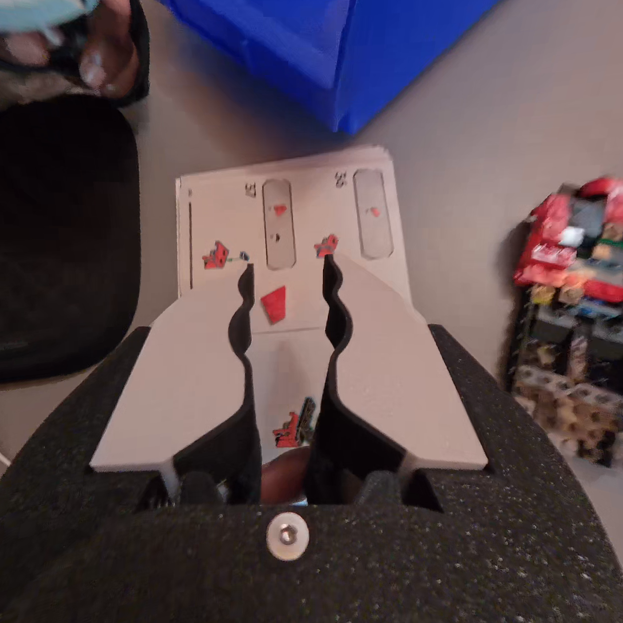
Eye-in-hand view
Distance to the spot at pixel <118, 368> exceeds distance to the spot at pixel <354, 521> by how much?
26 mm
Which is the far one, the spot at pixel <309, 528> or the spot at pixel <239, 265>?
the spot at pixel <239, 265>
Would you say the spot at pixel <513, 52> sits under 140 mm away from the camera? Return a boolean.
false
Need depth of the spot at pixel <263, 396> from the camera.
190 mm
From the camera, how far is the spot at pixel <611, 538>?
169 mm
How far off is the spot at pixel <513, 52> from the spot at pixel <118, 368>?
276 mm
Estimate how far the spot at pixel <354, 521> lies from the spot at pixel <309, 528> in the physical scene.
6 mm
